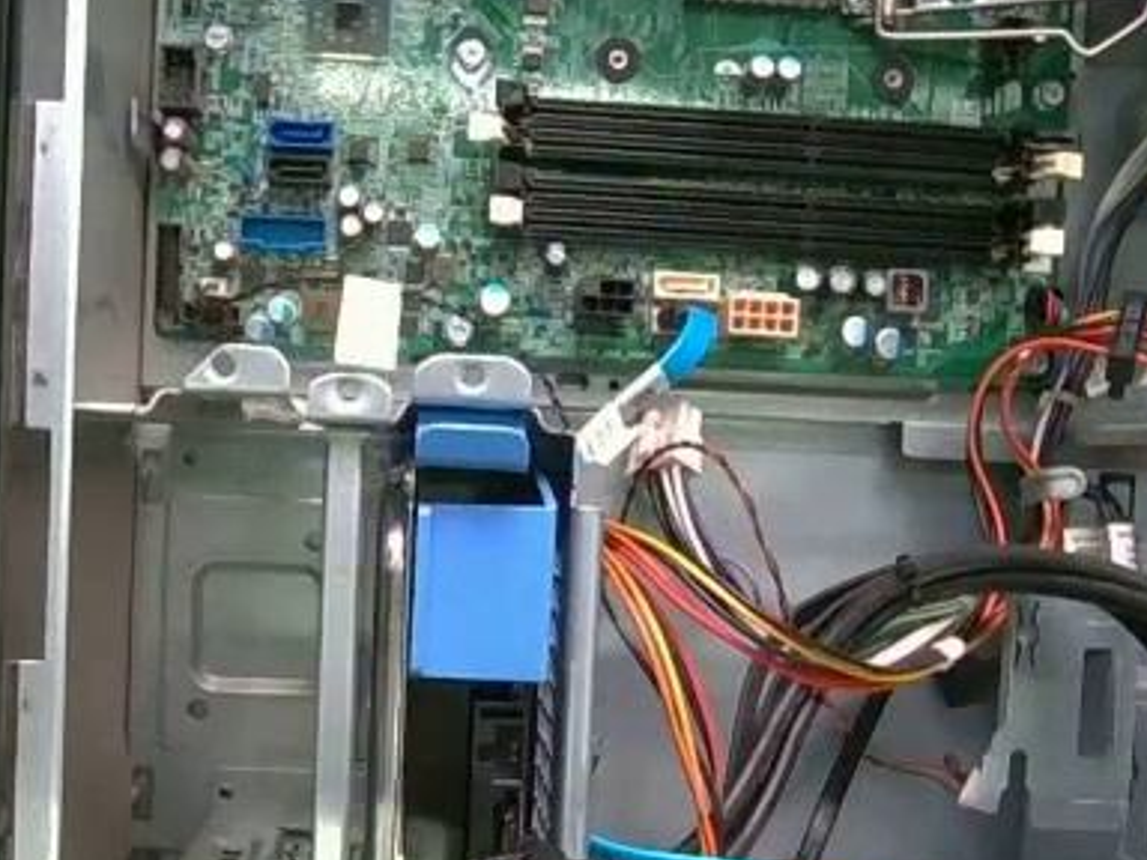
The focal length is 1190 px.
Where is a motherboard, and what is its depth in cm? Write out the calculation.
Position in the image: (530, 52)
Endpoints: (160, 47), (1071, 70)
Span in the image = sqrt((1071 - 160)^2 + (70 - 47)^2) = 911 px
True span: about 24.4 cm
Distance = focal length * true span / span in the image = 1190 * 24.4 / 911 = 31.9 cm
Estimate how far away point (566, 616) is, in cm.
18.6
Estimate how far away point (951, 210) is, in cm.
31.5
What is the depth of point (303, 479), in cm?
32.8
